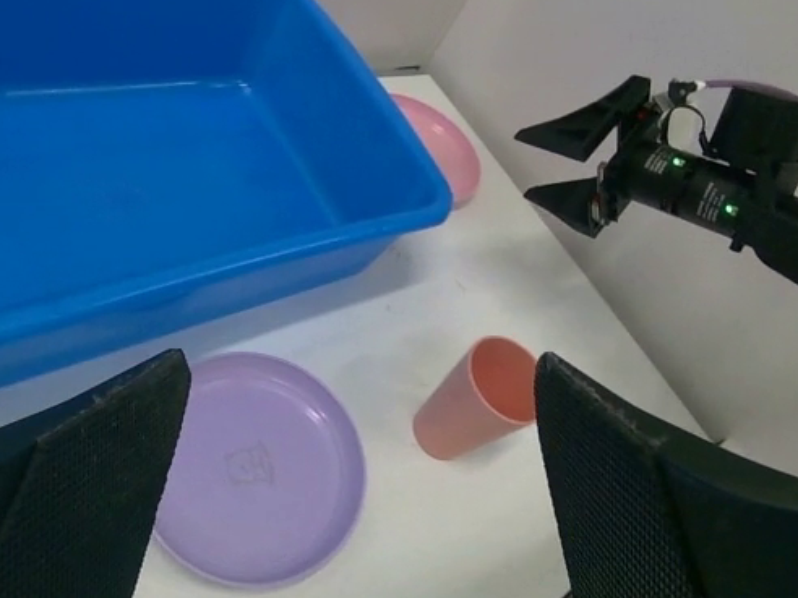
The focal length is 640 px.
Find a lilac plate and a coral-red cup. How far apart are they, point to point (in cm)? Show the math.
Lilac plate: at (265, 482), depth ≈ 54.0 cm
Coral-red cup: at (482, 404), depth ≈ 53.6 cm
Gap across the image ≈ 19.5 cm
Depth gap = 54.0 − 53.6 = 0.4 cm
Distance = √(gap across the image² + depth gap²) = √(19.5² + 0.4²) = 19.5 cm
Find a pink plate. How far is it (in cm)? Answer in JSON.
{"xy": [445, 141], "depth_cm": 94.4}
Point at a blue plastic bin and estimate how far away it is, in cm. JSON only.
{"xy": [120, 153], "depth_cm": 66.3}
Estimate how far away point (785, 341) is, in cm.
77.2
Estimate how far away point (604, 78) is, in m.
0.856
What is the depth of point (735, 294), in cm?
80.1
